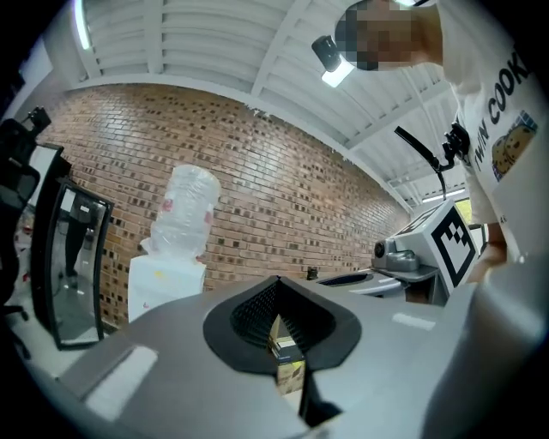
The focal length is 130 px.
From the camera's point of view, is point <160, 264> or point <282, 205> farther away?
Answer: point <282, 205>
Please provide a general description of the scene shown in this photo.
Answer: The photo is a wide-angle view of an indoor space with a brick wall and a white ceiling with beams. A person in a white printed shirt stands at the right, near a white box bearing a black-and-white square marker. A grey surface with a dark recessed opening fills the foreground, and a plastic-wrapped item rests on a white object by the wall.
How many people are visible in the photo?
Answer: One person.
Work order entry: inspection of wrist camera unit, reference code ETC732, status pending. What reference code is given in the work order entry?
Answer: ETC732
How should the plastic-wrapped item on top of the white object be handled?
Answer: It should be lifted with support from both sides, taking care not to tear the plastic wrapping.
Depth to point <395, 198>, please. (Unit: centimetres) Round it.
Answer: 247
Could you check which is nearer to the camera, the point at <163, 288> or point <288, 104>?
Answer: point at <163, 288>
